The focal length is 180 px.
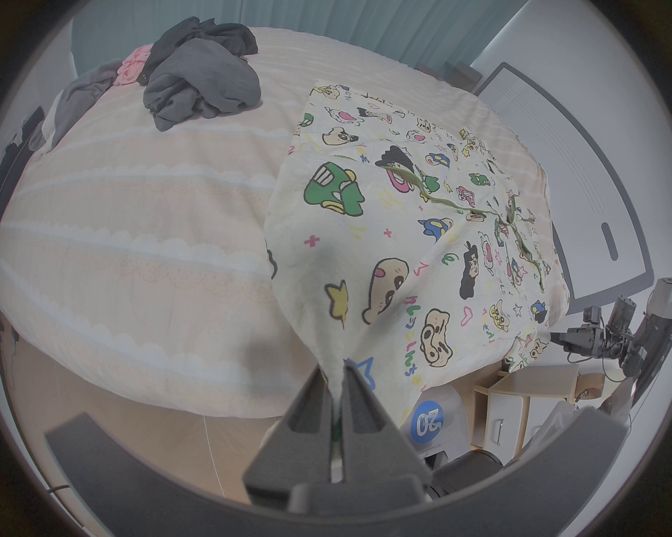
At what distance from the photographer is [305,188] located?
0.115 m

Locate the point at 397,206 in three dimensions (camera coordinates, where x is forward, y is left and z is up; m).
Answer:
(0.153, -0.055, 0.056)

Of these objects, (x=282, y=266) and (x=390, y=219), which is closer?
(x=282, y=266)

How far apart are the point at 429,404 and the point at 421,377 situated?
0.321 metres

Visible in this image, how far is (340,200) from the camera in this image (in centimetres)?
12.4

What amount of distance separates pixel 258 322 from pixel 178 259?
0.244ft

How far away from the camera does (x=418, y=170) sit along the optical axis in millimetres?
199

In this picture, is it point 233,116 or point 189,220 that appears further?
point 233,116

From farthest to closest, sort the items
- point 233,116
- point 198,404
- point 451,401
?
point 451,401 → point 233,116 → point 198,404

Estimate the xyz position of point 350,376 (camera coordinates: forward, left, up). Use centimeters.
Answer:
(7.1, -0.7, -4.7)

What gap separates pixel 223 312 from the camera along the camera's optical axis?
10.7 cm

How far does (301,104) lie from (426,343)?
31.1cm

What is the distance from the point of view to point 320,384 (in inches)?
2.68

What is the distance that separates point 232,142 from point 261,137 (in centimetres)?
3.2

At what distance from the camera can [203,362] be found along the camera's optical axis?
0.095 meters

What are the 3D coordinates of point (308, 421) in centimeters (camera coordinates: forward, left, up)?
(5.0, 0.9, -5.2)

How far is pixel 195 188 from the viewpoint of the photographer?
12.3 centimetres

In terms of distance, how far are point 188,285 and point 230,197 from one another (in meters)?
0.077

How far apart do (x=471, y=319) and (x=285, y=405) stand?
18.3 centimetres

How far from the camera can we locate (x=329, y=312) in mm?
81

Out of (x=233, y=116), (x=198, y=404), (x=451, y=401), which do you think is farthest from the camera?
(x=451, y=401)

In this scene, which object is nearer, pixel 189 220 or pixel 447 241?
pixel 189 220

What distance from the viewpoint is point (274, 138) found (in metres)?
0.166
